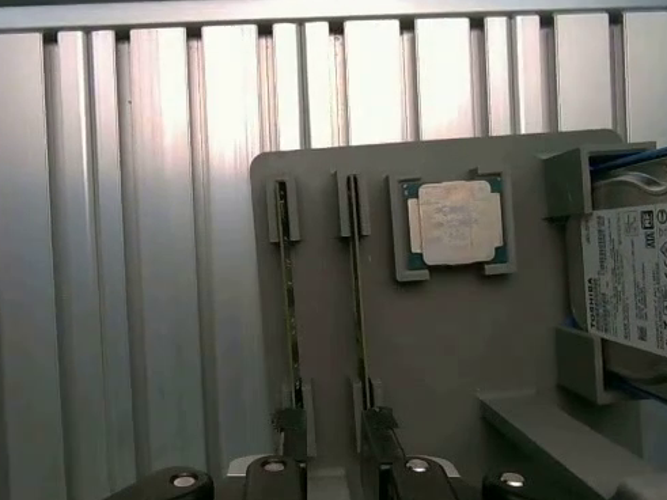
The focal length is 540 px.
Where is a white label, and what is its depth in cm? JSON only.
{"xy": [636, 246], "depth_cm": 22.8}
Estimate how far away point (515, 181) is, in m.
0.294
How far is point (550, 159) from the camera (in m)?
0.286
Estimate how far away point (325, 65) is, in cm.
30.0
